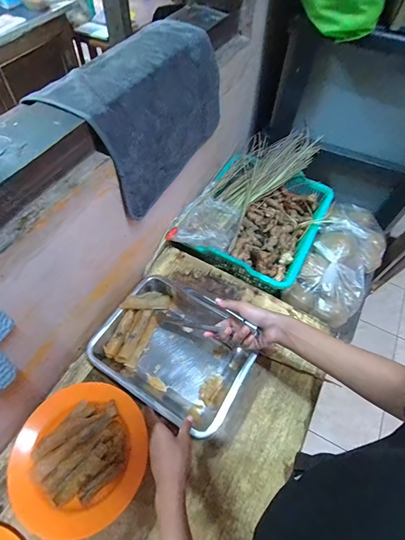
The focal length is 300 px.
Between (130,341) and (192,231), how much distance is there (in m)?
0.28

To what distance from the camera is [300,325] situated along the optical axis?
0.47 m

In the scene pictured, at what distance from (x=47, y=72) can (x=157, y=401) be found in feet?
5.12

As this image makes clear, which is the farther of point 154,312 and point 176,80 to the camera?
point 154,312

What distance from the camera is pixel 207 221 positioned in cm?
71.5

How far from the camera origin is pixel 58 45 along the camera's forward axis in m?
1.40

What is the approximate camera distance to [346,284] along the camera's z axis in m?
0.70

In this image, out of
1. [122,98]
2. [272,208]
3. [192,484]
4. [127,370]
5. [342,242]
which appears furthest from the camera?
[272,208]

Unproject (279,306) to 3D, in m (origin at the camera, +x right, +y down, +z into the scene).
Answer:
(0.172, 0.082, 0.675)

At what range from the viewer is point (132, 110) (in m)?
0.44

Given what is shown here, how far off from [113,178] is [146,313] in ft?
0.94

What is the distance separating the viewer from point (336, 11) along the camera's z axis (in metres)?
0.58

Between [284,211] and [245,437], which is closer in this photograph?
[245,437]

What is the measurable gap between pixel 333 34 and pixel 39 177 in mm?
638

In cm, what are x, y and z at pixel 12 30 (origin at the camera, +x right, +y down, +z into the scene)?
(-74.9, -94.8, 119.4)

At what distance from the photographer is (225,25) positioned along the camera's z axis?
2.059 feet

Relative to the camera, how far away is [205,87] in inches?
22.15

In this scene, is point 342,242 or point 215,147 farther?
point 215,147

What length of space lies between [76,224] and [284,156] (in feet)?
2.06

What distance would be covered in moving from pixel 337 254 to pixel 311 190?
0.24 metres

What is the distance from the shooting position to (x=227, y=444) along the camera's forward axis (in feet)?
1.72

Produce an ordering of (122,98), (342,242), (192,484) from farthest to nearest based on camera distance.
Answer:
(342,242) > (192,484) > (122,98)

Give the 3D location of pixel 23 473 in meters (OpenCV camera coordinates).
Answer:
(-0.266, 0.303, 0.448)
